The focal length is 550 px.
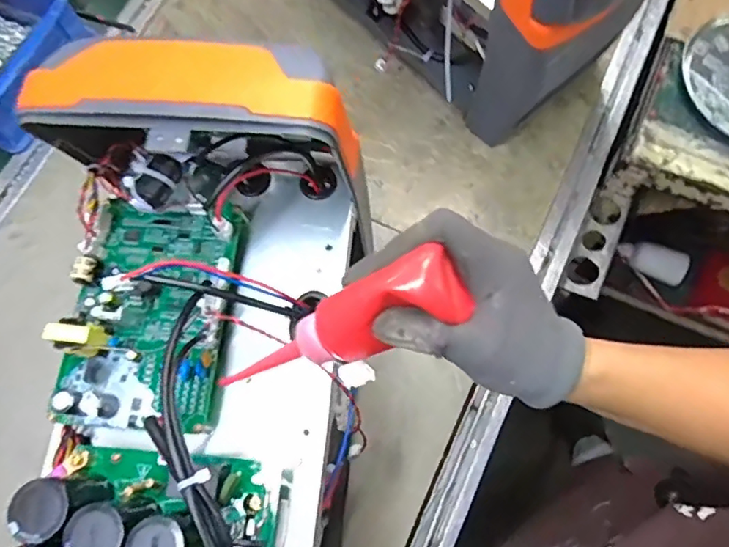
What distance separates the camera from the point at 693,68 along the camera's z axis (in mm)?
665

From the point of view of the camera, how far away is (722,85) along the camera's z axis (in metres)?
0.659

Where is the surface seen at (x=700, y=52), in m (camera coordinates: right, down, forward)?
(0.428, -0.281, 0.670)

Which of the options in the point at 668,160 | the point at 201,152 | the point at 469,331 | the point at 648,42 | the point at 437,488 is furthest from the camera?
the point at 648,42

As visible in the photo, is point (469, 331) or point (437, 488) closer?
point (469, 331)

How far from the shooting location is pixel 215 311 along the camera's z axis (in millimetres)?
384

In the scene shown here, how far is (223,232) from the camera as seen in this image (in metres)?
0.410

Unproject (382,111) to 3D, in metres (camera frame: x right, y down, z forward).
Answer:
(0.025, -0.214, 0.720)

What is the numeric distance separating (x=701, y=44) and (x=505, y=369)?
0.626m

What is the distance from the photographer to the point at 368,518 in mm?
565

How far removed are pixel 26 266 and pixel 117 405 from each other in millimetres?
395

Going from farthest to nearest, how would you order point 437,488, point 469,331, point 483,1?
point 437,488 → point 483,1 → point 469,331

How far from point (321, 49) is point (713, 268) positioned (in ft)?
2.555

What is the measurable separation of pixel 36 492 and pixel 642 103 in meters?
0.735

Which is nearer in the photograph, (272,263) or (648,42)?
(272,263)

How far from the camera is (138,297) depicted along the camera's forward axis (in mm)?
407

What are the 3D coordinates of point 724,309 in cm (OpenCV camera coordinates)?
(64.8, 6.4, 94.5)

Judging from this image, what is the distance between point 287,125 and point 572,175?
0.462m

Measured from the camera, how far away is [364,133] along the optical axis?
0.713 meters

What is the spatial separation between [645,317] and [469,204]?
56.0 centimetres

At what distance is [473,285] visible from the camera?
0.944ft

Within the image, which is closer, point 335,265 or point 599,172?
point 335,265

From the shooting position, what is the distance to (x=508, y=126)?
670 mm
